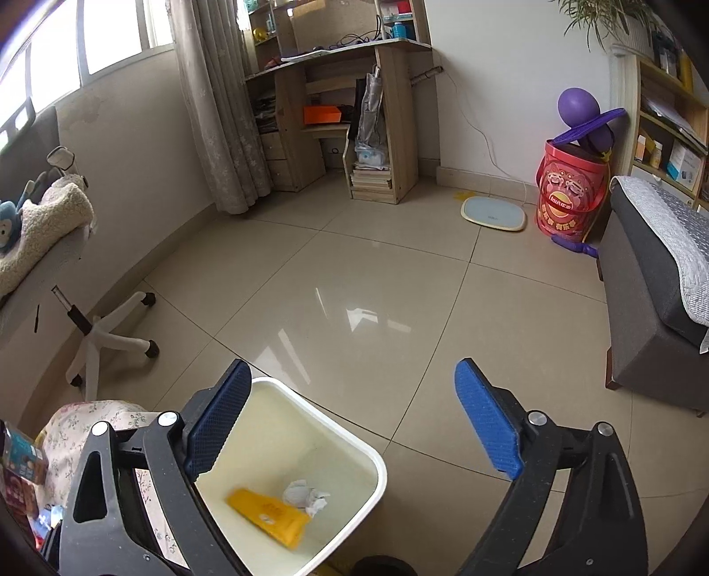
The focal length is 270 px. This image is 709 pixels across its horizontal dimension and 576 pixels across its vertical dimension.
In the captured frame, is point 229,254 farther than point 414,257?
Yes

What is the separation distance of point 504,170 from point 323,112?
0.94 meters

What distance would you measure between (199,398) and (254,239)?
1153mm

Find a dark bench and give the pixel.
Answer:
[655,283]

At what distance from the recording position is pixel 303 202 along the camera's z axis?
131.0cm

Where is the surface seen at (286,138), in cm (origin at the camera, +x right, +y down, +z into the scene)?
(-35.8, -78.4, 123.7)

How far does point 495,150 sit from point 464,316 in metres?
0.82

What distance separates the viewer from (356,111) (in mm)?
944

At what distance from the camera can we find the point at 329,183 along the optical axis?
1.44m

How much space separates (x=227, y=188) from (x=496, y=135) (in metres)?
1.26

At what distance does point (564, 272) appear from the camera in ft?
2.37

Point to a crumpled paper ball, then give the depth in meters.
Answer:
(305, 495), 0.400 meters

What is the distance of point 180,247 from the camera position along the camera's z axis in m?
1.22

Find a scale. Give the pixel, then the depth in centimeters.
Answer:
(492,214), 98.8 centimeters

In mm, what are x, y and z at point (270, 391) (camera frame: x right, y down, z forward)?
(-111, 135, 332)

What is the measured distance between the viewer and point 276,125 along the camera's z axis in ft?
3.85

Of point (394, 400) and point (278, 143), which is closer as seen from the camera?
point (394, 400)

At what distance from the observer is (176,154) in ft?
3.47

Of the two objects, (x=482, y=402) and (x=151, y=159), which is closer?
(x=482, y=402)

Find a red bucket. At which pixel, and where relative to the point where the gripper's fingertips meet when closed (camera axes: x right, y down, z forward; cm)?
(569,190), offset (74.4, -38.2, 55.6)

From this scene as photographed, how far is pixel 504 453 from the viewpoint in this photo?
0.06m
